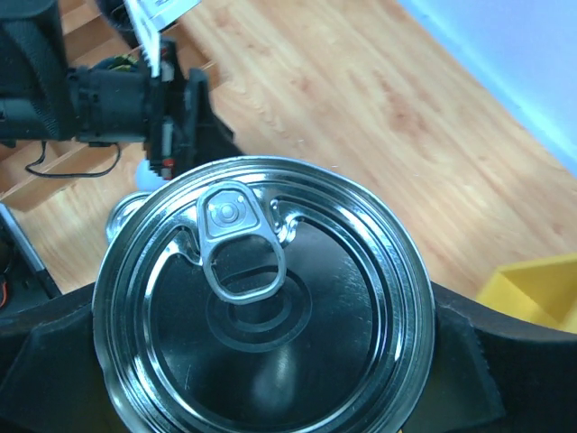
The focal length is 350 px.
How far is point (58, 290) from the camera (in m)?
0.465
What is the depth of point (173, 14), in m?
0.254
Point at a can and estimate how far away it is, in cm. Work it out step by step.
Pixel: (263, 304)
Opposite edges: (95, 294), (431, 294)
Size in the image = 431 − 95 = 336 px
Real size ≈ 8.0 cm
Distance = focal length × real size / size in the image = 350 × 8.0 / 336 = 8.3 cm
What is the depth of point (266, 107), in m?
0.548
